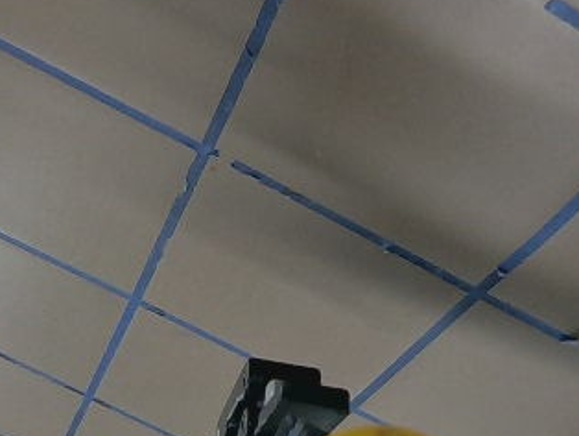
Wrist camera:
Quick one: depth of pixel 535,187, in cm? 57.4
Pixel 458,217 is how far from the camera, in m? 0.615
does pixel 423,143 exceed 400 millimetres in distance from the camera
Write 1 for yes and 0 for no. 1
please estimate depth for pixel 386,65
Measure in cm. 53.9
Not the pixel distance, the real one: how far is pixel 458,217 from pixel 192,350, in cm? 35.7
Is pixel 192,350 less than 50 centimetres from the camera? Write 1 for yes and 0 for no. 0
